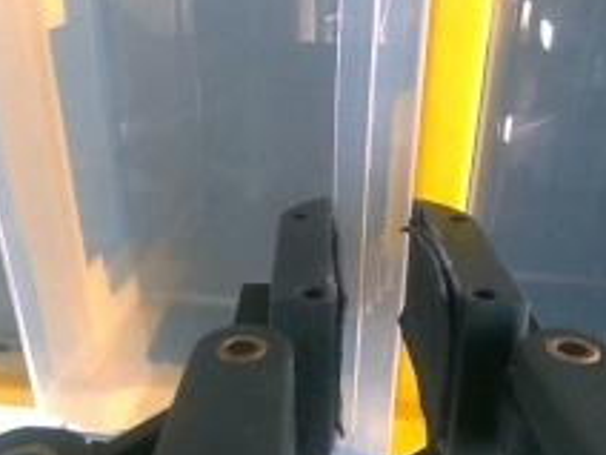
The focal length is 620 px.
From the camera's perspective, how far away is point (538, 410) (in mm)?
64

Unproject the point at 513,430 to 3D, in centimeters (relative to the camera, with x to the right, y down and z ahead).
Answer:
(2.5, 2.4, 7.1)

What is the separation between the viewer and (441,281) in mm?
80

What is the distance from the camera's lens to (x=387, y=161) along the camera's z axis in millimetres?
86

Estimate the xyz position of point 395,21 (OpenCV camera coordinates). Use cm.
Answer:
(1.2, -2.6, 7.8)

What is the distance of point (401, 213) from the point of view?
0.088 m

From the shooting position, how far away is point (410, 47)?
8.0 cm

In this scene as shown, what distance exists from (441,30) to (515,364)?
7.7cm

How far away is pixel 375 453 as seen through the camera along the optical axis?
0.100 m

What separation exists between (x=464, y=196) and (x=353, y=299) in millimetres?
52

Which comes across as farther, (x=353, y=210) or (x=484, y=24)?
(x=484, y=24)

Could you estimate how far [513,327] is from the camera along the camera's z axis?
7.3 centimetres

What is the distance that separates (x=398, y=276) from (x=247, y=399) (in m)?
0.036

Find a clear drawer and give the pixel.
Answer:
(375, 153)

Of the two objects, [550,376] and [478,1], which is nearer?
[550,376]

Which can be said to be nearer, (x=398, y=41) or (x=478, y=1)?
(x=398, y=41)

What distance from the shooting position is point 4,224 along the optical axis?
13.2 centimetres
